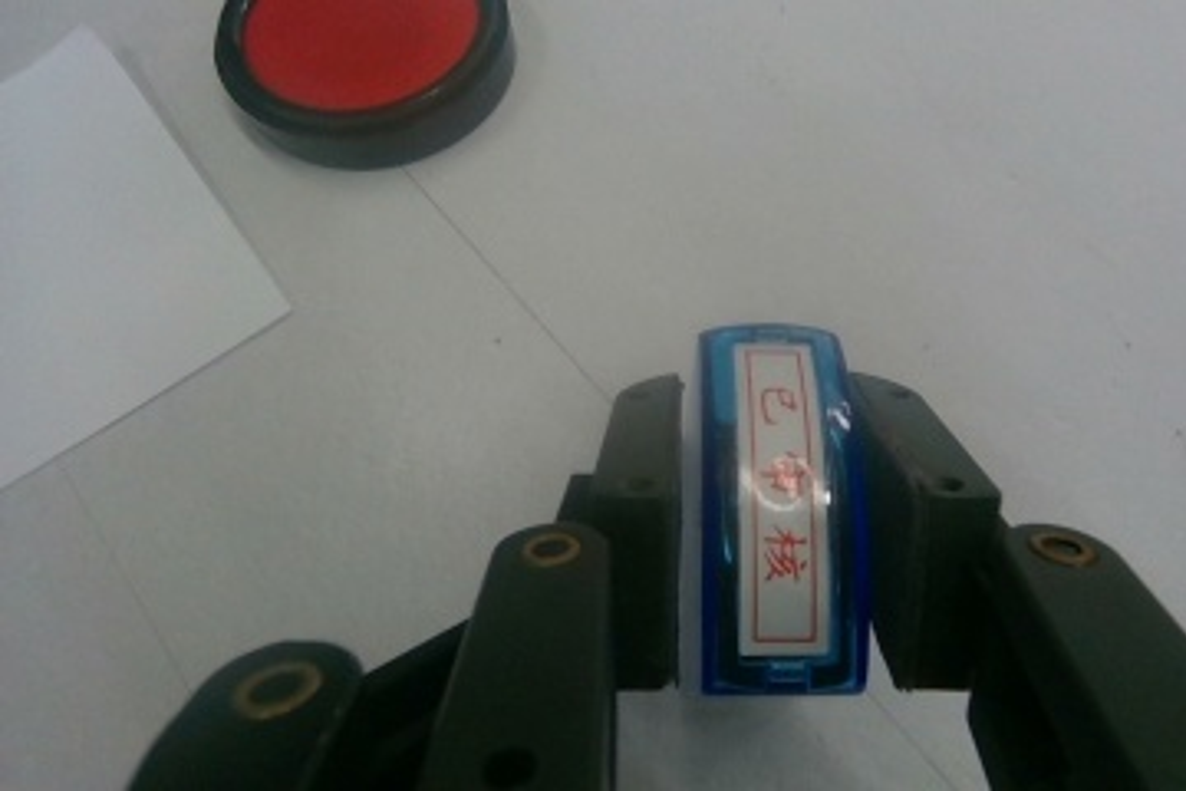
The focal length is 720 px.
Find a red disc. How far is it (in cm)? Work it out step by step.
Pixel: (340, 57)
Endpoints: (245, 56), (466, 56)
Size in the image = 466 - 245 = 221 px
Physical size ≈ 5.2 cm
Depth = focal length · physical size / size in the image = 720 · 5.2 / 221 = 16.9 cm
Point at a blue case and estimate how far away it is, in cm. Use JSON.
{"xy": [782, 509], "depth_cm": 8.3}
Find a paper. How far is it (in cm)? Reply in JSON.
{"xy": [136, 288], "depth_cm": 15.6}
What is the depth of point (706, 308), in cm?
15.8
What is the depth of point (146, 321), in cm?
15.3
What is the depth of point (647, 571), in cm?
7.5
